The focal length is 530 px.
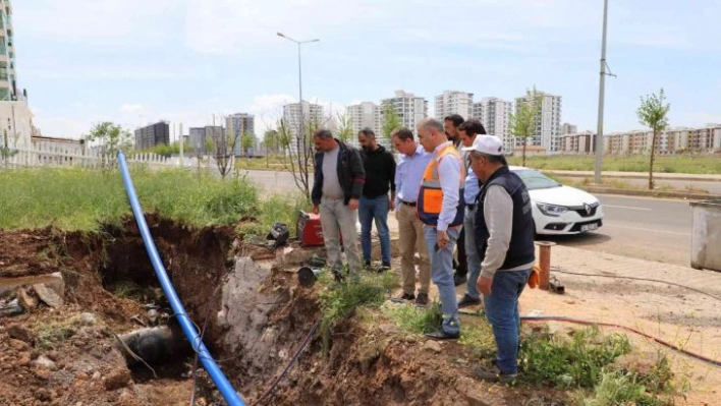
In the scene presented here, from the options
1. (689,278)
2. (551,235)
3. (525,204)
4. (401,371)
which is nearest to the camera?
(525,204)

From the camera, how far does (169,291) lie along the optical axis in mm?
7188

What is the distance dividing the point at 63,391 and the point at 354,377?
105 inches

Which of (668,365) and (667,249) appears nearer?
(668,365)

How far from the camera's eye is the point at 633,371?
12.2ft

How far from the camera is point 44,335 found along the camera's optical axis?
5.50 m

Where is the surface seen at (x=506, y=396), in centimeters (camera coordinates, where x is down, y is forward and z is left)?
(133, 364, -101)

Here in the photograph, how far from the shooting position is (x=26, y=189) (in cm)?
953

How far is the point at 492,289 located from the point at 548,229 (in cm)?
652

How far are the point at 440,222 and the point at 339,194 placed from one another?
1899 millimetres

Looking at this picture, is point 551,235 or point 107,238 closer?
point 107,238

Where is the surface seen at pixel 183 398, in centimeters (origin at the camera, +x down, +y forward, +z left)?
(240, 651, 217)

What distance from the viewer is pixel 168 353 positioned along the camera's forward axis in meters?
7.73

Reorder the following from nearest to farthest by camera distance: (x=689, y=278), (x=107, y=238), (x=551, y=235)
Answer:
(x=689, y=278) → (x=107, y=238) → (x=551, y=235)

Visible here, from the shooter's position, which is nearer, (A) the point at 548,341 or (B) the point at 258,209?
(A) the point at 548,341

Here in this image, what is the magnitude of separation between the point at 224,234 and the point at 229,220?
412 millimetres

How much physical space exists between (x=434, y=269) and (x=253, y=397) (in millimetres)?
2966

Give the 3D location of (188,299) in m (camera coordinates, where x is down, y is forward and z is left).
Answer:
(1.62, 8.87, 2.87)

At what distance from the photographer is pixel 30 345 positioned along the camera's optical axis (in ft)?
17.5

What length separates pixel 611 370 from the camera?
3.76 metres

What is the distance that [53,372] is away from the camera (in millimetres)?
5066

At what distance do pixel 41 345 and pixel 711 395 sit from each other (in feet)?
19.4

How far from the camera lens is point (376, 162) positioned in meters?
6.86
